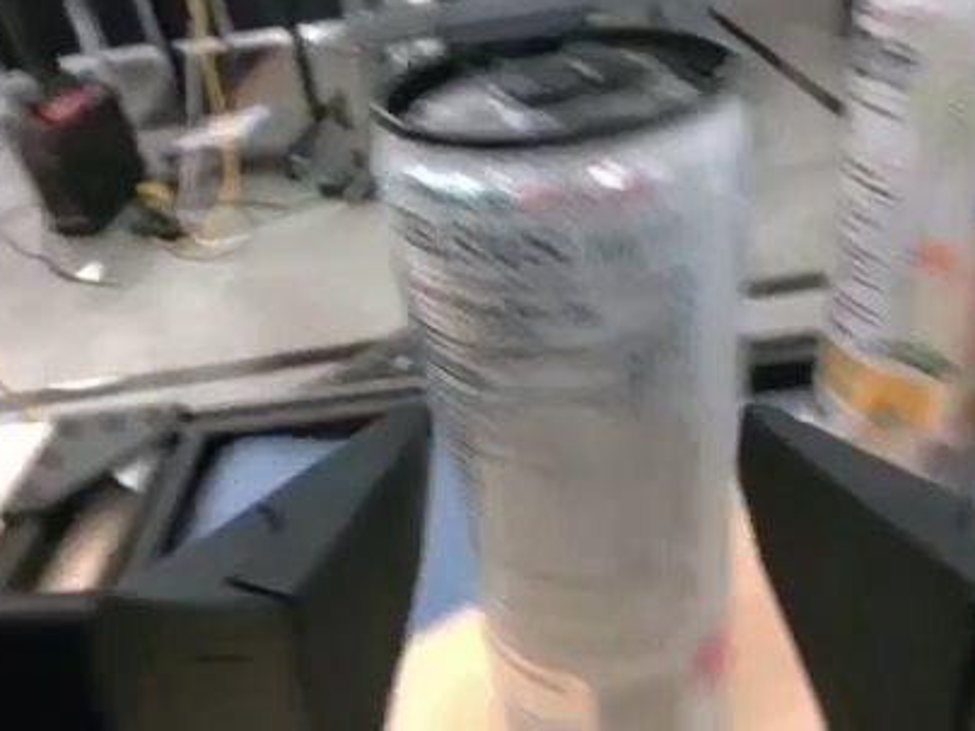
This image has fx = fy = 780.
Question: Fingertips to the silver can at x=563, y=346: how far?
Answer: 16 millimetres.

